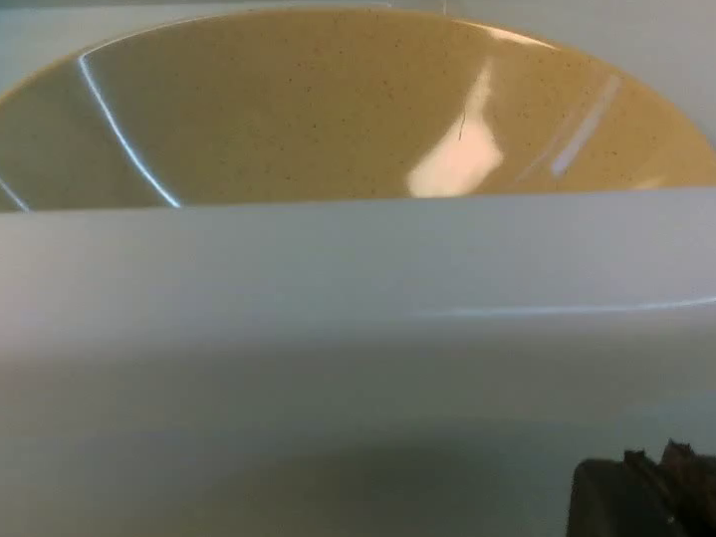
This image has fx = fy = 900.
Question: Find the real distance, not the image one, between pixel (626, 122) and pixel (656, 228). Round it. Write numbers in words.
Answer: seven inches

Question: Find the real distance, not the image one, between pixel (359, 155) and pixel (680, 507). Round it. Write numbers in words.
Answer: eleven inches

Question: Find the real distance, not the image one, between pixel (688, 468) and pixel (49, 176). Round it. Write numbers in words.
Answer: nine inches

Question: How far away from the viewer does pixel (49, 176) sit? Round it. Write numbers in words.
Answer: eleven inches

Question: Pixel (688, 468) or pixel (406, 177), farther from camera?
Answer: pixel (406, 177)

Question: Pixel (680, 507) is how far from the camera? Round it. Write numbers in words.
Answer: four inches

